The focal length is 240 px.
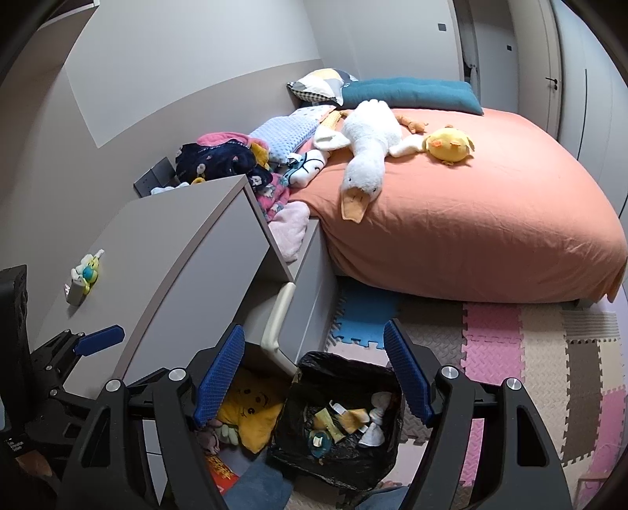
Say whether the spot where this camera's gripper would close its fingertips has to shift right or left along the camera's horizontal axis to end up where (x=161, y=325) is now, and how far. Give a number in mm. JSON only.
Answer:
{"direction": "left", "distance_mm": 203}

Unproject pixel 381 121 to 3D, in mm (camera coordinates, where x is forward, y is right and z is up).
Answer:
(890, 292, 618)

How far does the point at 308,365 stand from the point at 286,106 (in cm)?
163.3

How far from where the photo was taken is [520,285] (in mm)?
684

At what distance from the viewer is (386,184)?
77.2 centimetres

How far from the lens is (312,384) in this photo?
718 mm

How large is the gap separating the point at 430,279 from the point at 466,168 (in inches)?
18.43

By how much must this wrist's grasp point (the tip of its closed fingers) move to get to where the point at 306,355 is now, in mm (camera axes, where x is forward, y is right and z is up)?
(571, -25, -243)

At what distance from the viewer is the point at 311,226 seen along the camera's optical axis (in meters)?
0.78

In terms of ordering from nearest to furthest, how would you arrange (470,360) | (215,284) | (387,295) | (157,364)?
1. (157,364)
2. (215,284)
3. (470,360)
4. (387,295)

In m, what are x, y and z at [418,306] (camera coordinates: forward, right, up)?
(0.941, 0.440, -0.179)

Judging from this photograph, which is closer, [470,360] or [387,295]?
[470,360]

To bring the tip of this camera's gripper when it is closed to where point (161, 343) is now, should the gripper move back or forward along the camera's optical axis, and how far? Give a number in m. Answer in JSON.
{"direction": "forward", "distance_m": 0.134}

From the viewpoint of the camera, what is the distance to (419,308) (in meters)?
0.93

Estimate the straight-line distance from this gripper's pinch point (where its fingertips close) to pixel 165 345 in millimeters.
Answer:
258

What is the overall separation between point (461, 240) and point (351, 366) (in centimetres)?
52.3

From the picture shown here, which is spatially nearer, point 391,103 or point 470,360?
point 470,360

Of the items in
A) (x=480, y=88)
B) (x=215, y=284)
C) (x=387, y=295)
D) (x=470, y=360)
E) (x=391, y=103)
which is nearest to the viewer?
(x=215, y=284)

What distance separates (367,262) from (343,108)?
4.298 feet

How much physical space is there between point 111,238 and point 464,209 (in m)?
1.01

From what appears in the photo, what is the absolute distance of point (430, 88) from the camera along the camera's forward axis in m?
1.27

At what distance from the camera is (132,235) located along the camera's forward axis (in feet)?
1.30

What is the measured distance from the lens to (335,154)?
973 millimetres

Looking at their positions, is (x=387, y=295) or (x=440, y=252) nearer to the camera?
(x=440, y=252)

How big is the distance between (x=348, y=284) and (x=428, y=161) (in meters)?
0.66

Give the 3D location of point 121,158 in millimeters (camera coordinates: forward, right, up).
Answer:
(523, -607, 332)

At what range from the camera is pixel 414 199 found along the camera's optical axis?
70.6 cm
